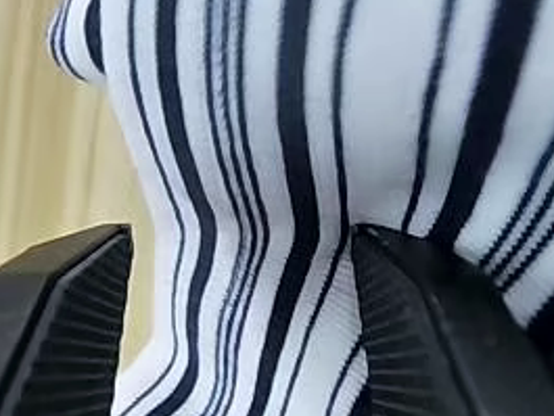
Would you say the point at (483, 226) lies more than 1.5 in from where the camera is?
yes
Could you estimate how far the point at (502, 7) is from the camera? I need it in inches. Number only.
2.8
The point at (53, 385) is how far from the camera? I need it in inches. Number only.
2.6
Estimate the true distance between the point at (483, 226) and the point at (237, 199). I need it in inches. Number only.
1.7
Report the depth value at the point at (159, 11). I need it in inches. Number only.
4.1
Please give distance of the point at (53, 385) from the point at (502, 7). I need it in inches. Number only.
2.5
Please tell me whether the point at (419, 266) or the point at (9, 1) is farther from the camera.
point at (9, 1)
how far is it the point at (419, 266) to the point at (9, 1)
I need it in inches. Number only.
6.5
